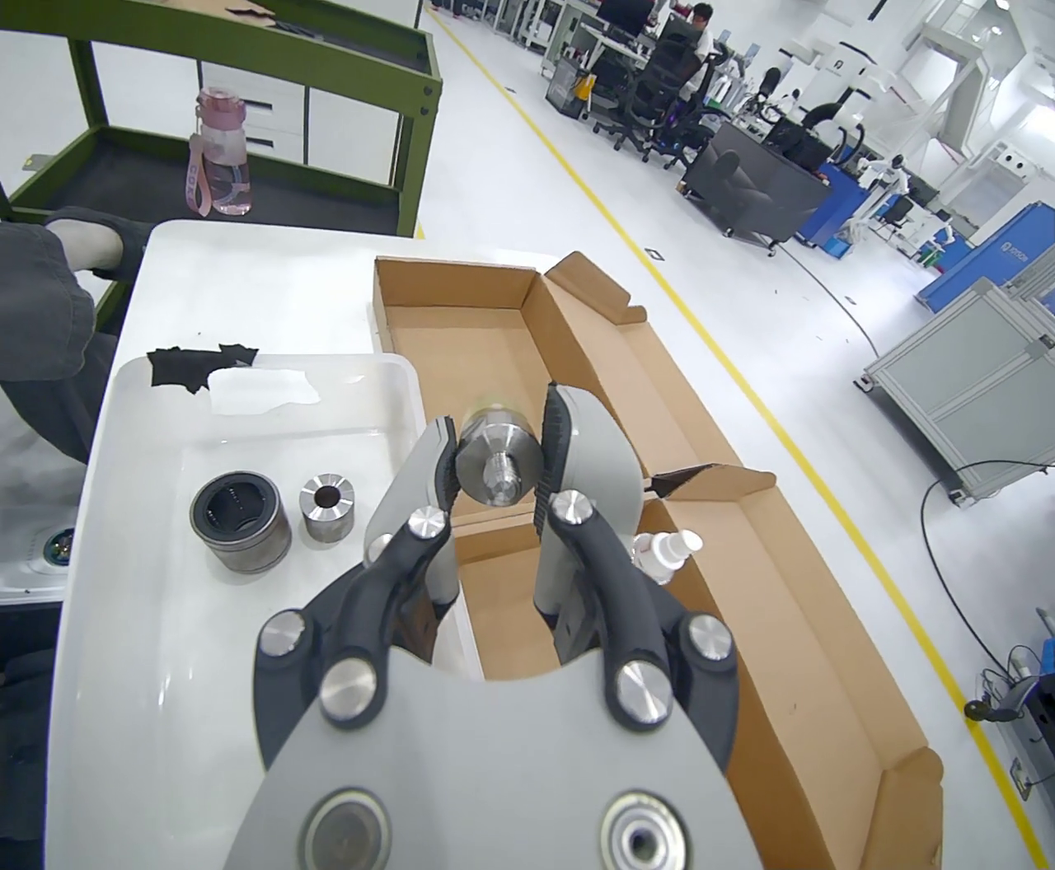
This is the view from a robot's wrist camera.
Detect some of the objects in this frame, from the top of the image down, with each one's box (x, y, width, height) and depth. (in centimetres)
1. black office chair: [593, 39, 107, 123], 349.7 cm
2. black office chair: [650, 43, 81, 127], 375.0 cm
3. black office chair: [741, 67, 40, 56], 318.6 cm
4. pink water bottle: [186, 87, 65, 130], 73.0 cm
5. black office chair: [879, 195, 35, 42], 562.1 cm
6. cardboard box: [375, 253, 567, 617], 29.5 cm
7. white plastic tray: [47, 354, 378, 516], 21.4 cm
8. white plastic bottle: [631, 530, 72, 55], 27.3 cm

